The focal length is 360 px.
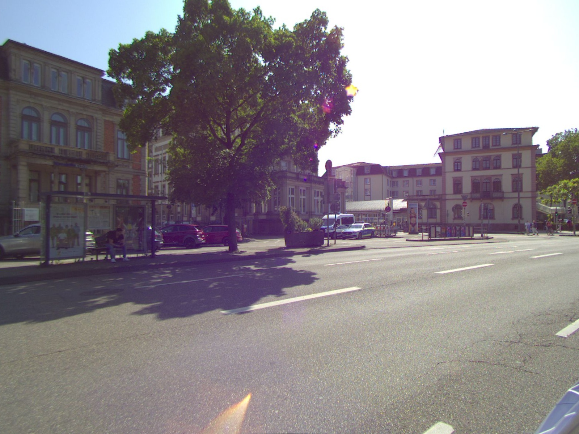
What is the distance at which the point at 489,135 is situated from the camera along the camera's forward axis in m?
59.6

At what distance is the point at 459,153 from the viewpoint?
61084 mm

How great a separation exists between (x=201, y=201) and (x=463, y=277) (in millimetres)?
10978

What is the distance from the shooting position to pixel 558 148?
7541 centimetres

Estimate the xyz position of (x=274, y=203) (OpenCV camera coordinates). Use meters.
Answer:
(-2.06, -1.76, 48.96)

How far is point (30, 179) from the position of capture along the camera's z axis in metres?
26.0

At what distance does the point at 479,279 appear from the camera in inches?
328

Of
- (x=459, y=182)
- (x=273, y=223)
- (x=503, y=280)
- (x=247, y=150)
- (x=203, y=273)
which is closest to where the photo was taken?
(x=503, y=280)

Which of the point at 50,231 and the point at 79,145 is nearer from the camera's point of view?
the point at 50,231

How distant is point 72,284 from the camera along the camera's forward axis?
8.93 meters

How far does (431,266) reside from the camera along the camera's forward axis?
10.9m

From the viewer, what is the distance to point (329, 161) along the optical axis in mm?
18659

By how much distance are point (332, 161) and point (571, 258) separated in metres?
10.6

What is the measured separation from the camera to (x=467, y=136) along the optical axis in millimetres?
60853

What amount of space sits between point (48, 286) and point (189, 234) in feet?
46.2

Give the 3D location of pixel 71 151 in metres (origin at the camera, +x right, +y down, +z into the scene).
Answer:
(-17.00, -4.92, 28.08)

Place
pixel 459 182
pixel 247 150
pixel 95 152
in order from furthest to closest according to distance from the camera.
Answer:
1. pixel 459 182
2. pixel 95 152
3. pixel 247 150

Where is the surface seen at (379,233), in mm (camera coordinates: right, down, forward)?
(9253, 1584, 36817)

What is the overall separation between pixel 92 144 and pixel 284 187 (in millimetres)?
19395

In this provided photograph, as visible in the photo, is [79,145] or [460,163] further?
[460,163]

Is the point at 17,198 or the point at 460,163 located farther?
the point at 460,163

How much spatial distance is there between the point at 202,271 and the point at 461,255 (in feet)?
32.2

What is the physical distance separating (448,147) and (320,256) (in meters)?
56.1
